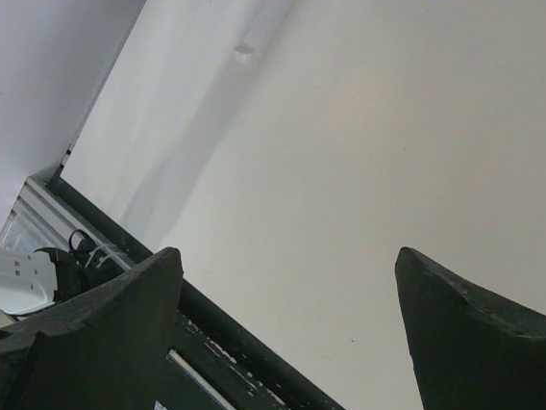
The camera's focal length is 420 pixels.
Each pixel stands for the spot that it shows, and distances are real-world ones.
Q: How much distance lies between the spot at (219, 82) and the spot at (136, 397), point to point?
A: about 55.9 centimetres
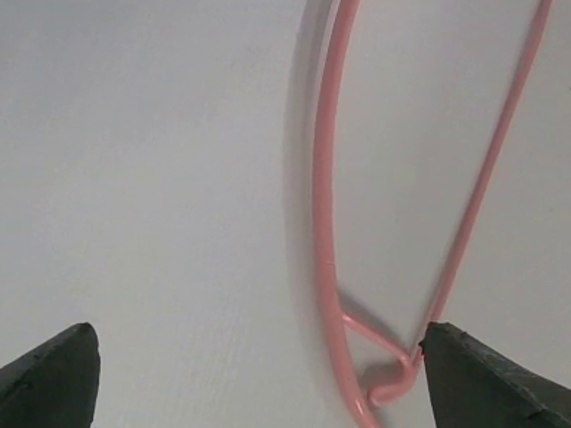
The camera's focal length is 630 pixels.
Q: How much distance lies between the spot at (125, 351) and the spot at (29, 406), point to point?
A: about 13.5 centimetres
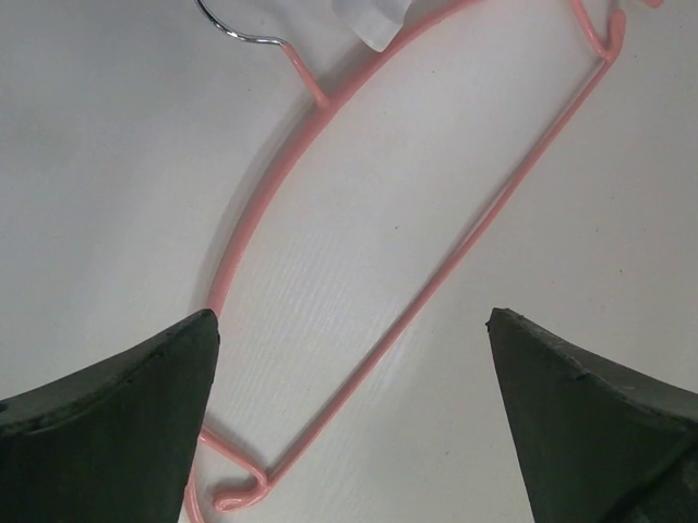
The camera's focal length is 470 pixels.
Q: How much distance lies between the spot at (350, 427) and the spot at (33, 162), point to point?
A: about 20.0 centimetres
